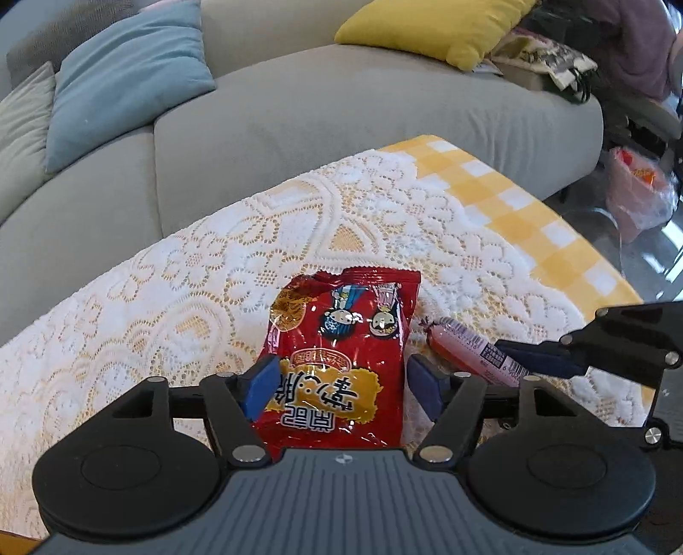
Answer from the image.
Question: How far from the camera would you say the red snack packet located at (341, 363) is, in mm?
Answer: About 152 millimetres.

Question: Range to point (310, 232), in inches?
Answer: That's 9.7 inches.

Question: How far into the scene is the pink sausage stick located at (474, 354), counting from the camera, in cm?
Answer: Roughly 15.1 centimetres from the viewpoint.

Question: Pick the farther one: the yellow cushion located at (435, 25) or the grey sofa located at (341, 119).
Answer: Probably the yellow cushion.

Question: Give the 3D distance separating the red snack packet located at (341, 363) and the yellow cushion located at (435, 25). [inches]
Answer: They're about 25.5 inches apart.

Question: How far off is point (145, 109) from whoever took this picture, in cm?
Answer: Maybe 46.4 centimetres.

